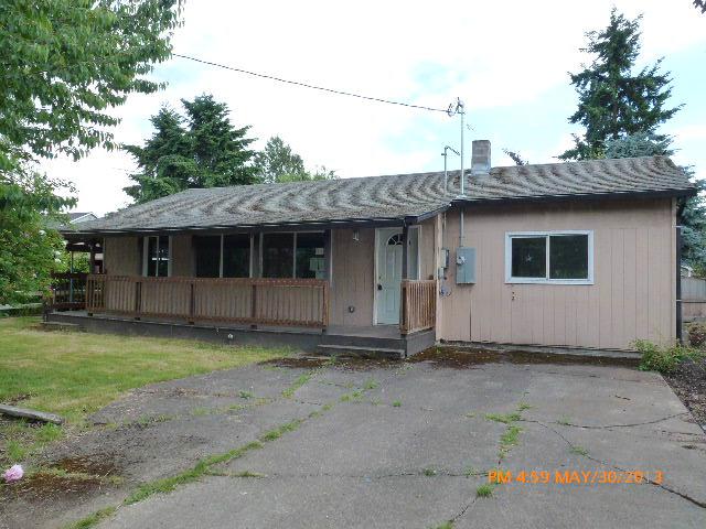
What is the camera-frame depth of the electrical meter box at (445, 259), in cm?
1019.9
